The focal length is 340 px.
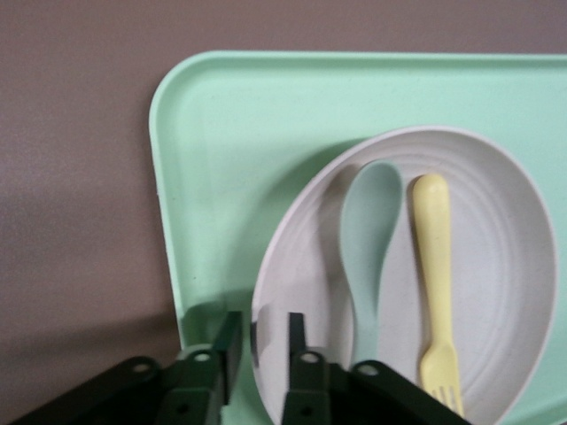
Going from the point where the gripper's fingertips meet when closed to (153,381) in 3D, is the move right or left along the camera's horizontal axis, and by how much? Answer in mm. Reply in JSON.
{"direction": "left", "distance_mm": 32}

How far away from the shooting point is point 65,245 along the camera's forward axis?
0.15 meters

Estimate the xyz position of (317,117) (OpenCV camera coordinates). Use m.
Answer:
(0.016, -0.052, 0.180)

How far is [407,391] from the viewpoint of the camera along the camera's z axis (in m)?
0.10

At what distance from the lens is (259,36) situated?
170mm

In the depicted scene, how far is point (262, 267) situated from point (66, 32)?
0.429 feet

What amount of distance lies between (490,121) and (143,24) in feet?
0.69

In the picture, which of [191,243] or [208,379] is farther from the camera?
[191,243]

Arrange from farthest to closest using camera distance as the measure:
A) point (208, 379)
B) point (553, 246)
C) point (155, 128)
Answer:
1. point (553, 246)
2. point (155, 128)
3. point (208, 379)

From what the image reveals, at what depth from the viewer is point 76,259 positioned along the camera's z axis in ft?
0.51

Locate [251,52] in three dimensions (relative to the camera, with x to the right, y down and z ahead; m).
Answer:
(-0.017, -0.078, 0.162)

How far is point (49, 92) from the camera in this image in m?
0.15

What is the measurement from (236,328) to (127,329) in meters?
0.06

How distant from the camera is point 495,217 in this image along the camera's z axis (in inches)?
8.02

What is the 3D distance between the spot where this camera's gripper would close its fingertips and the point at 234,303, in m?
0.03

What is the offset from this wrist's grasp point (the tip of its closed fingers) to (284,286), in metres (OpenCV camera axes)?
(0.010, -0.028, 0.002)

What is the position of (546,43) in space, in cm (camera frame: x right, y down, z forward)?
(17.4, -11.6, 22.9)

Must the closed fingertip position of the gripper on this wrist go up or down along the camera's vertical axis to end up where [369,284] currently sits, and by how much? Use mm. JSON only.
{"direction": "up", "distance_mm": 28}

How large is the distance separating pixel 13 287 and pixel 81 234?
35mm

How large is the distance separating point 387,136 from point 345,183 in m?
0.03

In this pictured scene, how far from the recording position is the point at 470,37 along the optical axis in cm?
21.0

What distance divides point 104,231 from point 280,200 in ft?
0.28

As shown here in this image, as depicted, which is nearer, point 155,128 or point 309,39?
point 155,128

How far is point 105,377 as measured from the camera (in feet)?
0.34

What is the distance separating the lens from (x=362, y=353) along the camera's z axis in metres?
0.17

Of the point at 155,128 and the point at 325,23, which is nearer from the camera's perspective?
the point at 155,128

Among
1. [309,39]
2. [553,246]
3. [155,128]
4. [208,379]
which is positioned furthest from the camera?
[553,246]
